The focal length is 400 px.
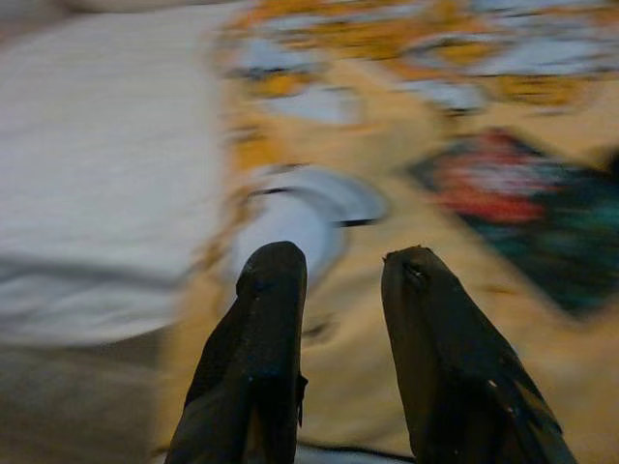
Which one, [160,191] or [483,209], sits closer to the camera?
[483,209]

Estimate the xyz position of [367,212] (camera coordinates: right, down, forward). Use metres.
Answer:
(0.042, -0.020, 0.328)

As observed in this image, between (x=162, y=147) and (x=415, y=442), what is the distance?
0.54 metres

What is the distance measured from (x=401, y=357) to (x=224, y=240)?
0.821ft

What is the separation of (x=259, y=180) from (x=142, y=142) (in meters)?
0.27

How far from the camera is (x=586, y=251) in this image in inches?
12.19

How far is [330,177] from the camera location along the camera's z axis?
339mm

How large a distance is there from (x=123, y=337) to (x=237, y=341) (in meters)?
0.39

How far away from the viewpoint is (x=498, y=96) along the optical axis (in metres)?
0.49

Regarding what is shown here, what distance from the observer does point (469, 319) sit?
69mm

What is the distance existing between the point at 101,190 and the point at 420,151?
15.16 inches

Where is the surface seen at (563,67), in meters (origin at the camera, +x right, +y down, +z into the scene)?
(0.342, -0.235, 0.540)

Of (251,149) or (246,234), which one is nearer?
(246,234)

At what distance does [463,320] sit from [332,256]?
0.756ft

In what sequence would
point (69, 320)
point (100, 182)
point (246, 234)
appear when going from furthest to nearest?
point (100, 182) > point (69, 320) > point (246, 234)

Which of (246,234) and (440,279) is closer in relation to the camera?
(440,279)

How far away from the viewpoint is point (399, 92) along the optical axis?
47.3 centimetres

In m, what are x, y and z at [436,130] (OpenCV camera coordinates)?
(0.134, -0.117, 0.435)

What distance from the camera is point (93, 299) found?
1.324ft

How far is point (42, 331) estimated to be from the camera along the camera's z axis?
42.8 cm

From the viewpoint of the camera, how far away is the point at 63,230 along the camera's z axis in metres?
0.44

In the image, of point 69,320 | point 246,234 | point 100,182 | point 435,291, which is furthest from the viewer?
point 100,182

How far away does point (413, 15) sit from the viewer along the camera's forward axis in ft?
2.62
